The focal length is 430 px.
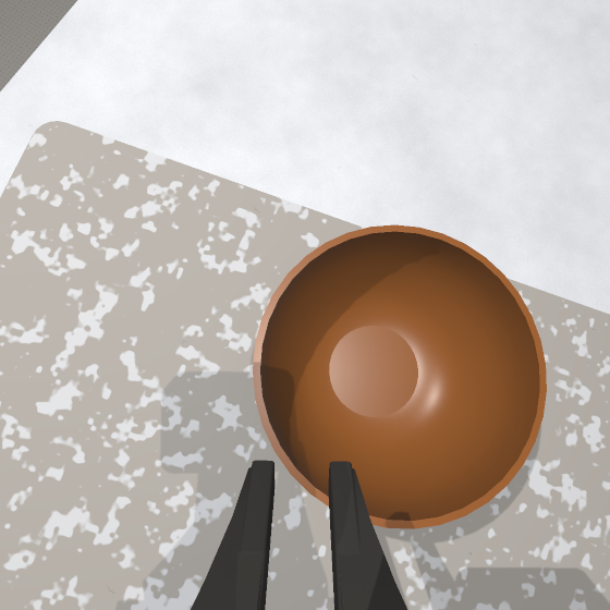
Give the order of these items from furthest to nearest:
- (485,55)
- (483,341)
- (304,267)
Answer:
(485,55)
(483,341)
(304,267)

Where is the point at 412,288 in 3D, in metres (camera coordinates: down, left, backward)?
(-0.009, -0.055, -0.220)

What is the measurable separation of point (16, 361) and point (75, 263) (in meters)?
0.057

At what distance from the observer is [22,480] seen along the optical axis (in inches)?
8.09

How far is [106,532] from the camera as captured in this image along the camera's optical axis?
0.205 metres

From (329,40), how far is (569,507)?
29.8cm

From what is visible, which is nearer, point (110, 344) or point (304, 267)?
point (304, 267)

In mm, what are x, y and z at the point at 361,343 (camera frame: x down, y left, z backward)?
(20, -30, -227)

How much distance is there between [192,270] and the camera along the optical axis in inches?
9.06

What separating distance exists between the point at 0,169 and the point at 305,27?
19.4cm

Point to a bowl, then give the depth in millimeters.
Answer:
(401,374), 226 millimeters

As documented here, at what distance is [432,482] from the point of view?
0.630 ft

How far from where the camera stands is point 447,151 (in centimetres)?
25.6

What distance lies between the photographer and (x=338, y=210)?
0.244m

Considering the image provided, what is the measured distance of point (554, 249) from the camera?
0.824ft

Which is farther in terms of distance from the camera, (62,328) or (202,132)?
(202,132)

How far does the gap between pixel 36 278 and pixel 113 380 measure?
0.068 metres

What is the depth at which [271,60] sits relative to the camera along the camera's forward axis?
0.257 meters
